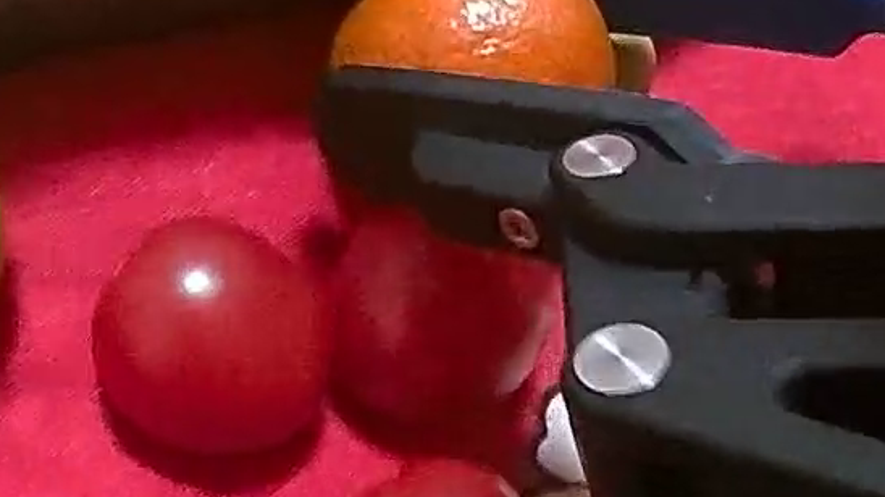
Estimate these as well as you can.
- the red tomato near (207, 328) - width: 2.9 centimetres.
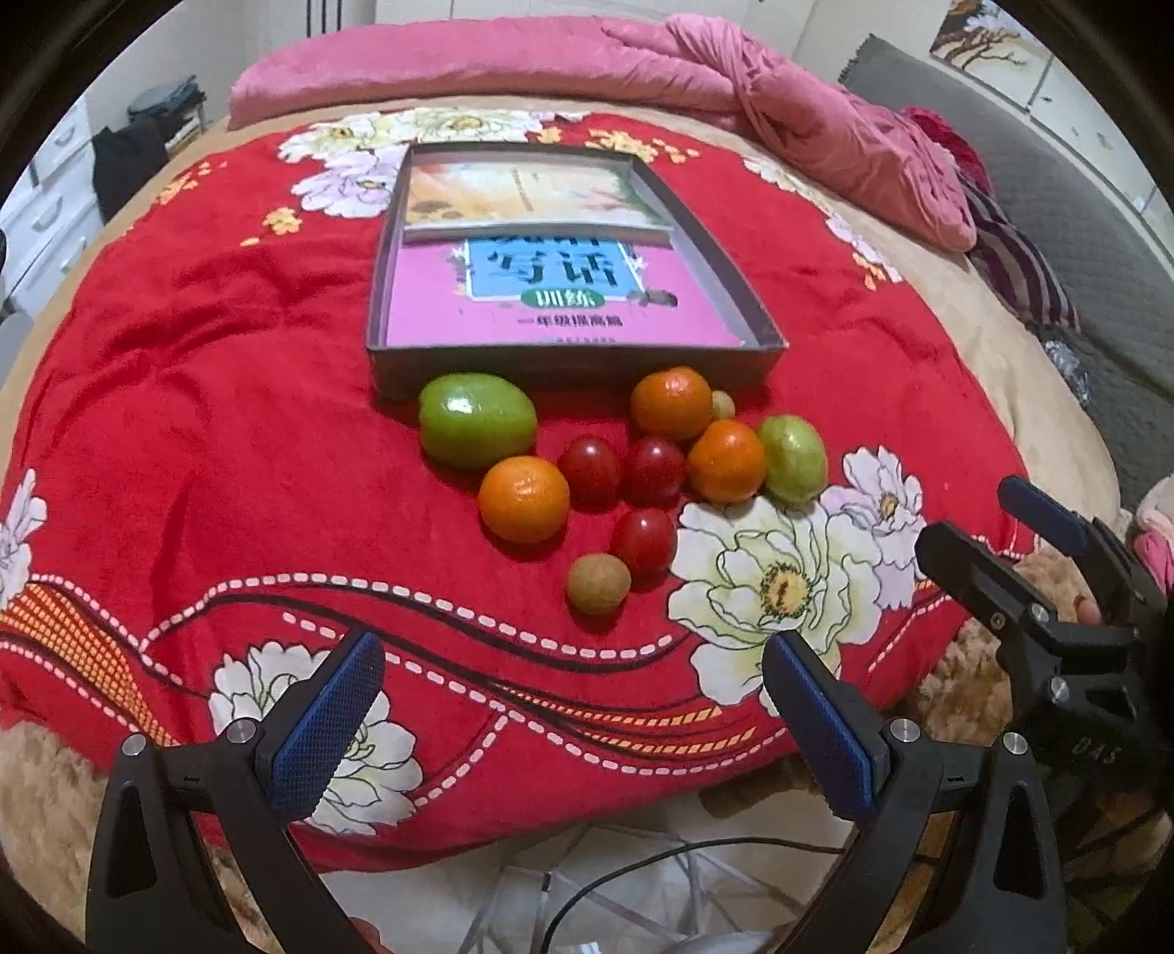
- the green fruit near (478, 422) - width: 5.1 centimetres.
